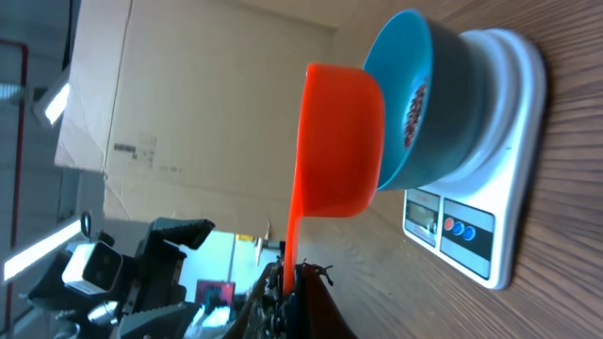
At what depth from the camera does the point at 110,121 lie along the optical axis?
96.2 centimetres

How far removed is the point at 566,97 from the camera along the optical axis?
223 millimetres

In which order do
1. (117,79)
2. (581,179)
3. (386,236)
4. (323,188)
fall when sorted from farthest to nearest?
(117,79)
(386,236)
(581,179)
(323,188)

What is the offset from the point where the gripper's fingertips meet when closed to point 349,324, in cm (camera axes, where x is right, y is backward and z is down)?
(8.8, -44.4, 24.2)

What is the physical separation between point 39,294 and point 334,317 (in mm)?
415

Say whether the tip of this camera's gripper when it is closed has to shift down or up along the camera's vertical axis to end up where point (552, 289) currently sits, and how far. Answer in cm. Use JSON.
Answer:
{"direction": "down", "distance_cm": 5.0}

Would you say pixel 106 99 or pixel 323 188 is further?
pixel 106 99

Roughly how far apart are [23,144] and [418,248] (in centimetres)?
376.6

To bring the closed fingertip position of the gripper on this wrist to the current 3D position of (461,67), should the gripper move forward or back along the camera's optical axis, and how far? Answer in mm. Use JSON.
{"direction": "forward", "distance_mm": 129}

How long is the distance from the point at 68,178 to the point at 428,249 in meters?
3.66

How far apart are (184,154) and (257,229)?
1.198 feet

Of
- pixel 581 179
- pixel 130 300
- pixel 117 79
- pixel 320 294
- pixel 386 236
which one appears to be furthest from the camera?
pixel 117 79

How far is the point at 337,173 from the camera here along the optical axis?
0.10m

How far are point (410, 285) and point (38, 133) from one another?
368.1 cm

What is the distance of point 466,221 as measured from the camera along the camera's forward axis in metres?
0.27

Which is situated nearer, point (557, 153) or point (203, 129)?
point (557, 153)

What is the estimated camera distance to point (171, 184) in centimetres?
102.7

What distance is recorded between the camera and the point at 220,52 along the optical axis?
96.5cm

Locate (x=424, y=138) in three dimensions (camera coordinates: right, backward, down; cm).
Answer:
(9.1, -22.2, -2.1)

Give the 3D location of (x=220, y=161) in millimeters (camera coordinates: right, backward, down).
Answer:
(-265, -1040, -22)

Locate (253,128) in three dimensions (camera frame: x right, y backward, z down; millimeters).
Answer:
(-153, -1035, -133)

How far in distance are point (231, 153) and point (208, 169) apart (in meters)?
0.09

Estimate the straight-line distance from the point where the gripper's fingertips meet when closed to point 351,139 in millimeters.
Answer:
47

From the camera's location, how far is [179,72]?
964 mm

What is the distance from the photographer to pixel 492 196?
0.806 ft

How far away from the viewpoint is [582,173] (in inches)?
8.01

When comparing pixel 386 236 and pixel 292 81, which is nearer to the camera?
pixel 386 236
